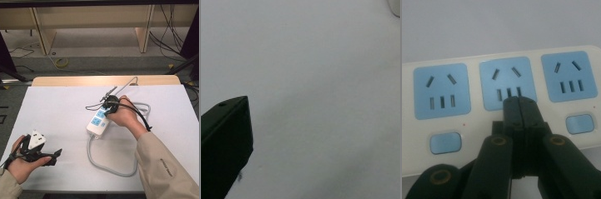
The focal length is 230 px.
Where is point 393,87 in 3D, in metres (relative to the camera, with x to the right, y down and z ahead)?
(0.074, -0.009, 0.171)

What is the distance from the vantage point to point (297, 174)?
15.6 centimetres

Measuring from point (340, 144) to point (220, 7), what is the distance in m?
0.223

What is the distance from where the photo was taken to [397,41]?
19.4cm

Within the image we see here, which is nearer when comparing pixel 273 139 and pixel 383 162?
pixel 383 162

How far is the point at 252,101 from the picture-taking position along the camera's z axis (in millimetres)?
197

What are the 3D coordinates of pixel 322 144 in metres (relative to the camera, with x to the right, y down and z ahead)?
(0.016, 0.032, 0.162)

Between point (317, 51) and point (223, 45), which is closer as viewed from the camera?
point (317, 51)

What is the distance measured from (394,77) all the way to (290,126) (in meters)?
0.092

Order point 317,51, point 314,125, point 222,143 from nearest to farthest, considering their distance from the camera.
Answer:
point 222,143
point 314,125
point 317,51

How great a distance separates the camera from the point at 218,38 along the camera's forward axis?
9.83 inches

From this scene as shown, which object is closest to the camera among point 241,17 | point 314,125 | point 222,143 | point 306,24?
point 222,143

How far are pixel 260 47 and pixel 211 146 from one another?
0.558ft

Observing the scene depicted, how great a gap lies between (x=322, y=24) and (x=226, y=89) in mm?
111

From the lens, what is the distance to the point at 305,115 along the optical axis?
17.8 centimetres

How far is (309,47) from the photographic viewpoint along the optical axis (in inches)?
8.44

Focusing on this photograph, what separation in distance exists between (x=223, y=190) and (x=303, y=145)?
9.1 centimetres

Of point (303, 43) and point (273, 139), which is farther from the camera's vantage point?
point (303, 43)

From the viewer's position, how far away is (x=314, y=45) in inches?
8.46

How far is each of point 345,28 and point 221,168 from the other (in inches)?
7.14

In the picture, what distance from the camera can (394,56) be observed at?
0.610 feet

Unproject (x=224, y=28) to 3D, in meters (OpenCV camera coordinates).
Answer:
(-0.082, -0.078, 0.257)

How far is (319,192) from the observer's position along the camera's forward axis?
146 millimetres
